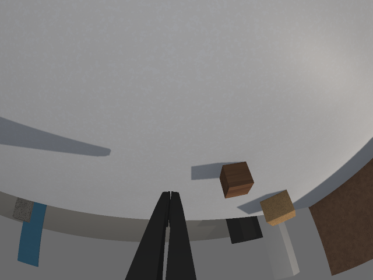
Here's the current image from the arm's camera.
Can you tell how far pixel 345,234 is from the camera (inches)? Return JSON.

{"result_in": 13.6}

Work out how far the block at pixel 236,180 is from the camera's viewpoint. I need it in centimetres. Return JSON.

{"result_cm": 17.1}

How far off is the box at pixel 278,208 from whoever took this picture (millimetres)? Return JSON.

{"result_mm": 276}

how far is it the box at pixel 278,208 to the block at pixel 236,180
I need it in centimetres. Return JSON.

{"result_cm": 17.6}

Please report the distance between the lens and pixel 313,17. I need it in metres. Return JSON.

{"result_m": 0.076}

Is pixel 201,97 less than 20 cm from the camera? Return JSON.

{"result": true}

